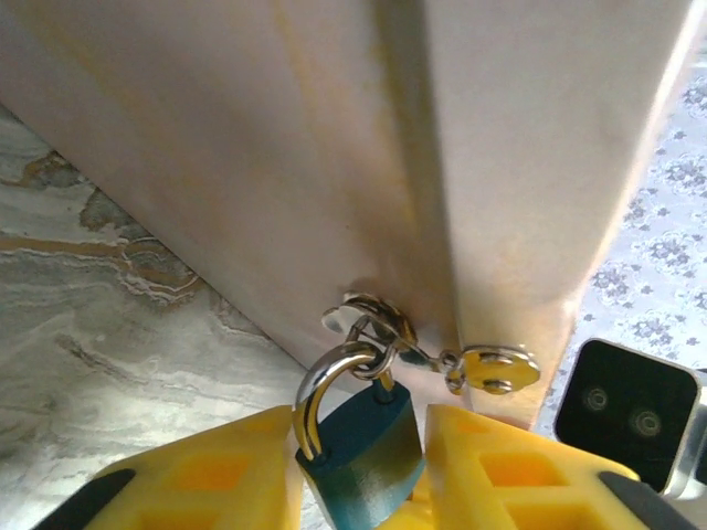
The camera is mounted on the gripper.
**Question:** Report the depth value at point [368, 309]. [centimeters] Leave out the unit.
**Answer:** 8.0

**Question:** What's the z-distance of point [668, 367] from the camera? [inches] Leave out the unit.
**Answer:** 5.5

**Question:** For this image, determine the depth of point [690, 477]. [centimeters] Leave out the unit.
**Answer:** 12.9

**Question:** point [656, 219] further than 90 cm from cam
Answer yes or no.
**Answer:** no

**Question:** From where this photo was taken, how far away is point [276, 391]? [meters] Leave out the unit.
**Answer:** 0.159

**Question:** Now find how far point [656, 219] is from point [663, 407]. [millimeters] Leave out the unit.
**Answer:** 603

